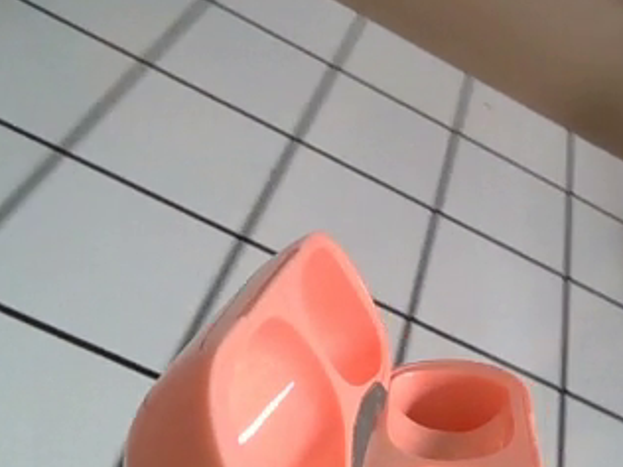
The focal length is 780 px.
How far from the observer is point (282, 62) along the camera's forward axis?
549mm

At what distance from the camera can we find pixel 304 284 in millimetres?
96

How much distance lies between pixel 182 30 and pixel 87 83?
0.093 metres

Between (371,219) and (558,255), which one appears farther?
(558,255)

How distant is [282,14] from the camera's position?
1.942 feet

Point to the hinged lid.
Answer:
(263, 448)

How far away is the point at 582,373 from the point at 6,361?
307 mm

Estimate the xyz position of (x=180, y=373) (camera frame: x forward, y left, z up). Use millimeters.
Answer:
(66, 11, -12)

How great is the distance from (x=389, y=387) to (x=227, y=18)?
0.492 metres

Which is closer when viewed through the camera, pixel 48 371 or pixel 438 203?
pixel 48 371

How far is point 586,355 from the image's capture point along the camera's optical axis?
1.511 feet

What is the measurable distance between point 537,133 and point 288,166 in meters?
0.250

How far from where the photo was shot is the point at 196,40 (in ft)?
1.734

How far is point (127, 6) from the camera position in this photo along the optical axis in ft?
1.720

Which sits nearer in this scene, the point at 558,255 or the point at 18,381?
the point at 18,381

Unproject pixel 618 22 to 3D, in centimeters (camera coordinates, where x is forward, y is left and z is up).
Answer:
(65.4, -26.6, 18.5)

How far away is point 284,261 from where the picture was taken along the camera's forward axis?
9.3cm

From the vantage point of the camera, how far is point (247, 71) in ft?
1.729
